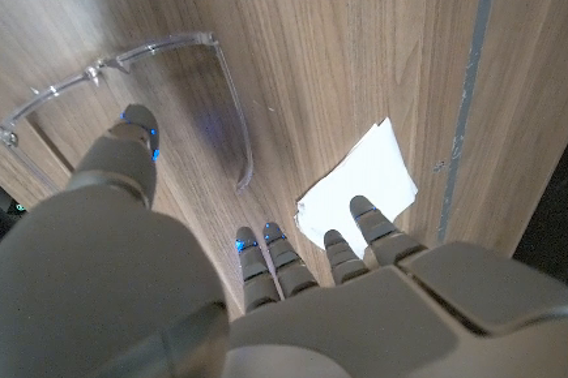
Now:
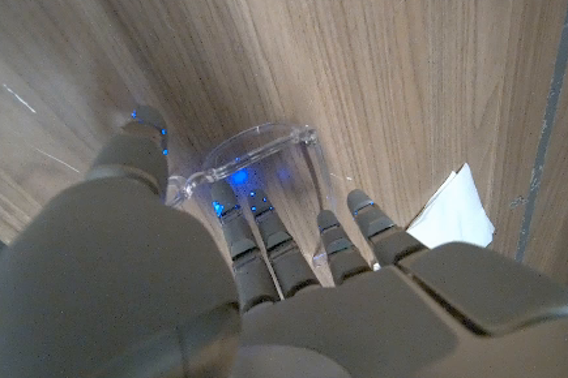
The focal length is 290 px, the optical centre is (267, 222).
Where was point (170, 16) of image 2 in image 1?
out of view
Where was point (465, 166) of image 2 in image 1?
[387, 120]
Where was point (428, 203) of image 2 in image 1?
[350, 152]
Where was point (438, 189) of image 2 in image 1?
[360, 139]
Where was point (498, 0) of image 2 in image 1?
out of view
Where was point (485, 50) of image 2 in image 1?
[403, 4]
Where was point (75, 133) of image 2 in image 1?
out of view
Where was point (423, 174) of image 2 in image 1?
[346, 120]
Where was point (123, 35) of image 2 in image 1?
out of view
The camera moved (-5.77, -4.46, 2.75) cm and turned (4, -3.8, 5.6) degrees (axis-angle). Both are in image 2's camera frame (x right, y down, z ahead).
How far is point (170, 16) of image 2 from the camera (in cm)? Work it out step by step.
Same point in image 1: out of view, so can't triangulate
Depth ≈ 15.3 cm
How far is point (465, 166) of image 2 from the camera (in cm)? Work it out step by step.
Same point in image 1: (387, 120)
Lens distortion: small, but non-square pixels can throw off triangulation
Depth ≈ 30.2 cm
